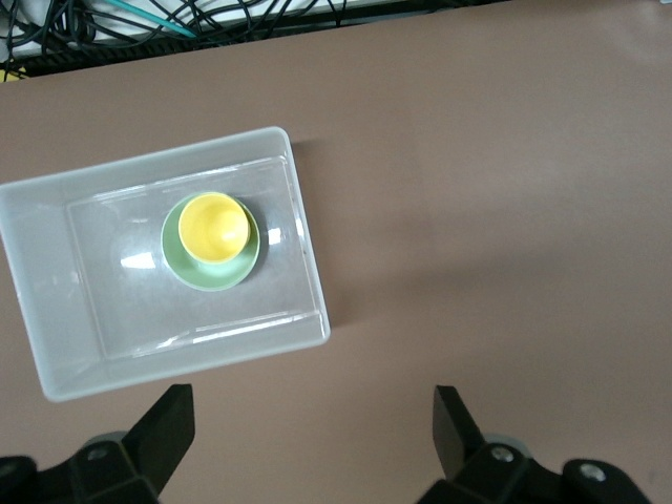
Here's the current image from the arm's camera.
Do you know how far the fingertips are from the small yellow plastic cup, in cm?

roughly 36.4 cm

